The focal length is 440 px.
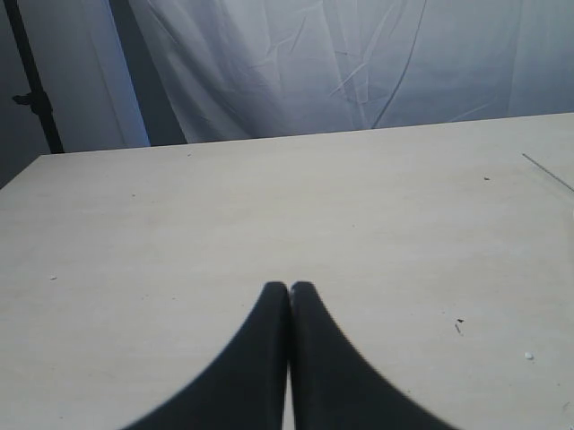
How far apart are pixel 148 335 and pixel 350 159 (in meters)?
0.362

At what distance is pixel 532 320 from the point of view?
342 mm

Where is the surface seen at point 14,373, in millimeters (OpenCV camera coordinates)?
(-212, 140, 348)

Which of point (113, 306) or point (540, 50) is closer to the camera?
point (113, 306)

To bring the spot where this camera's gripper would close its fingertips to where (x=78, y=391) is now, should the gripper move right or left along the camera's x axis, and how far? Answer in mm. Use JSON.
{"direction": "left", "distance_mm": 154}

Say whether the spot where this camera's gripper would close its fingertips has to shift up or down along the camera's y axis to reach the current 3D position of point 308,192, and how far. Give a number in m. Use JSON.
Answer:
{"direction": "up", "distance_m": 0.035}

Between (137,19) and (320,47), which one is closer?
(320,47)

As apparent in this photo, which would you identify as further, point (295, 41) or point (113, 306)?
point (295, 41)

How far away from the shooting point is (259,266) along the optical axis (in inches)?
16.95

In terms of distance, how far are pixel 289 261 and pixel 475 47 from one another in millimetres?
557

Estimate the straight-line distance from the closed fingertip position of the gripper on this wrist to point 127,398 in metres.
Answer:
0.256

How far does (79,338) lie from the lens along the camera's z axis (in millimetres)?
374

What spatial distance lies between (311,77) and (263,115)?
0.130 meters

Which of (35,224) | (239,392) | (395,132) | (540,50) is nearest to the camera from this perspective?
(239,392)

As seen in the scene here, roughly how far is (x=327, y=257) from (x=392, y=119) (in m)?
0.489

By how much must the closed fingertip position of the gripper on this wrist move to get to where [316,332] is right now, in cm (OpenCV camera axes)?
(0.4, -0.4, -3.1)

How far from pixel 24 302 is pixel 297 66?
1.930ft

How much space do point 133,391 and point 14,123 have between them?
79.1 centimetres

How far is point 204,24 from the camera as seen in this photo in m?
0.825

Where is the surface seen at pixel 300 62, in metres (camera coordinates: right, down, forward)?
(0.027, -0.244, 0.814)

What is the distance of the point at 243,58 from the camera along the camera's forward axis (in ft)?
2.744

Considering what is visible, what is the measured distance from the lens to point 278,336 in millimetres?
87

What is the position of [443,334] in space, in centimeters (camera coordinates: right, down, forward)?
(12.0, 10.6, 33.8)

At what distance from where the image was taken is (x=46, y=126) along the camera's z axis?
79.0 cm

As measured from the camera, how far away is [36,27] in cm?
81.7

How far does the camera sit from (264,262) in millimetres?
435

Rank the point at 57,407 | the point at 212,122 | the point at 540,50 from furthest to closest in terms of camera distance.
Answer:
the point at 212,122 → the point at 540,50 → the point at 57,407
